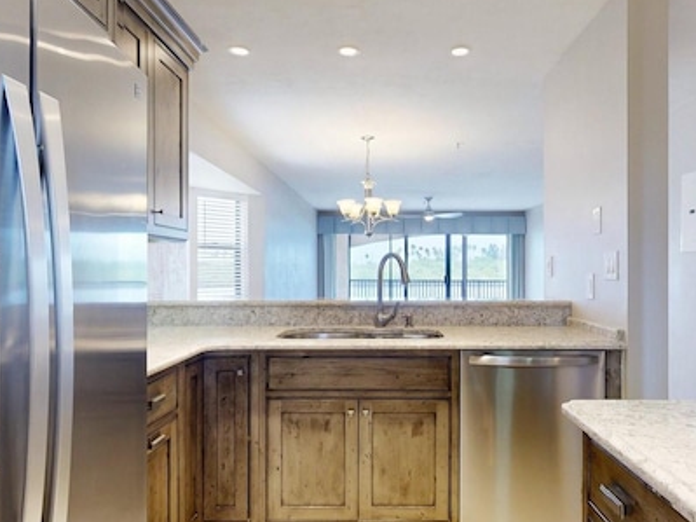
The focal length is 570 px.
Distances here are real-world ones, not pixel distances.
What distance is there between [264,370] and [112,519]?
123cm

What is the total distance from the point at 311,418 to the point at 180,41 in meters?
1.86

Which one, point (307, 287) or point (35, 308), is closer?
point (35, 308)

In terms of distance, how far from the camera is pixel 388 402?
97.5 inches

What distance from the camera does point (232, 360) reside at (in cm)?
252

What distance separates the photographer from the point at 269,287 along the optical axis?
22.4 ft

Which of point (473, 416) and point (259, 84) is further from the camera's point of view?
point (259, 84)

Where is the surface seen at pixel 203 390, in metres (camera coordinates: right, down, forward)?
(-0.63, 0.57, 2.51)

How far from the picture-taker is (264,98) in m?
4.13

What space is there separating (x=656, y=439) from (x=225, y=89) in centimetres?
359

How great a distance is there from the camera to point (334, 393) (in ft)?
8.19

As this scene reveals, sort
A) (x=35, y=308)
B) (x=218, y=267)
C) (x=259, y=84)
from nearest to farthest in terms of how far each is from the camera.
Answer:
(x=35, y=308) < (x=259, y=84) < (x=218, y=267)

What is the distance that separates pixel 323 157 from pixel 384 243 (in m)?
5.34

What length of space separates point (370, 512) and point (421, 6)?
231 cm

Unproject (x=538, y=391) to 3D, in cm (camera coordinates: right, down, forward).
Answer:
(82, 57, 242)

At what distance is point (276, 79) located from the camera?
3724mm

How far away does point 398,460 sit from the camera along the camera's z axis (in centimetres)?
246

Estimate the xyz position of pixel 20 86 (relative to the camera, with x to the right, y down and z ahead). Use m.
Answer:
(-0.53, -0.28, 0.95)

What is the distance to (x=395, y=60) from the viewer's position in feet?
11.0

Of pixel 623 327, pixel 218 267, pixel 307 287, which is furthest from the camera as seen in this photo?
pixel 307 287

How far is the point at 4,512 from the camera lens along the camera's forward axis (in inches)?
36.0

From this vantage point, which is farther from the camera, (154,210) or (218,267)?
(218,267)

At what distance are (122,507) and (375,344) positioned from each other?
1.32 m
